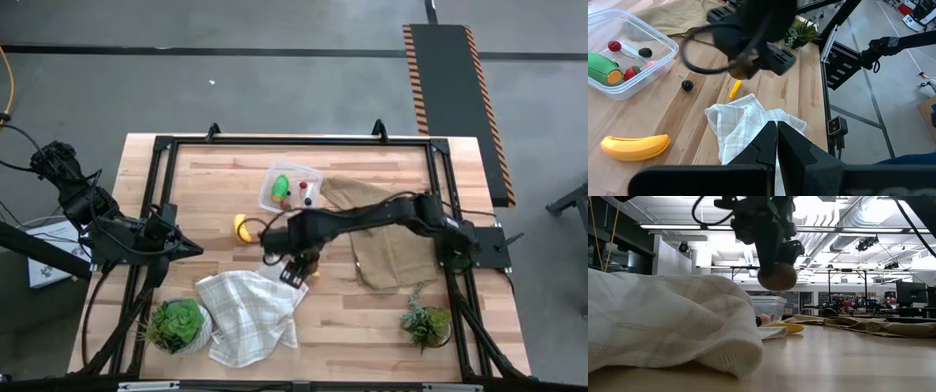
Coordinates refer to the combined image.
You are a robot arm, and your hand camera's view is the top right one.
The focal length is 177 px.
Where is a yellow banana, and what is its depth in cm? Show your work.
Pixel: (636, 147)
Endpoints: (635, 138), (636, 160)
Apparent size = √((636 − 635)² + (160 − 138)²) = 22 px
True size ≈ 3.6 cm
Distance = focal length × true size ÷ apparent size = 177 × 3.6 ÷ 22 = 29.0 cm
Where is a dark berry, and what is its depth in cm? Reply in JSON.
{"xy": [686, 85], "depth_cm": 39.5}
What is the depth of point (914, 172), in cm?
3.5
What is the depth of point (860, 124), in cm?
195.6
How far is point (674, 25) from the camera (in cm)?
50.2
